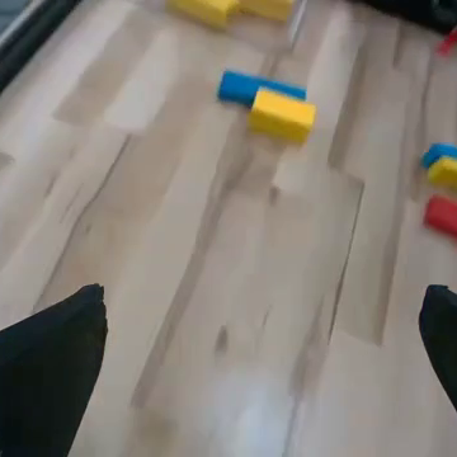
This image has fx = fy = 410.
<question>Compared with the blue block located at 241,84, is the red block located at 450,217 down or up in the picture?</question>
<answer>down</answer>
<question>Direction check: does moving the yellow block located at 281,116 to the red block located at 450,217 mean going left or right in the image?</question>
<answer>right</answer>
<question>Horizontal direction for moving the blue block located at 241,84 to the red block located at 450,217? (left/right)</question>
<answer>right</answer>
<question>Relative to the photo, should the yellow block located at 281,116 be pushed down or up so it arrives at the red block located at 450,217?</question>
<answer>down</answer>
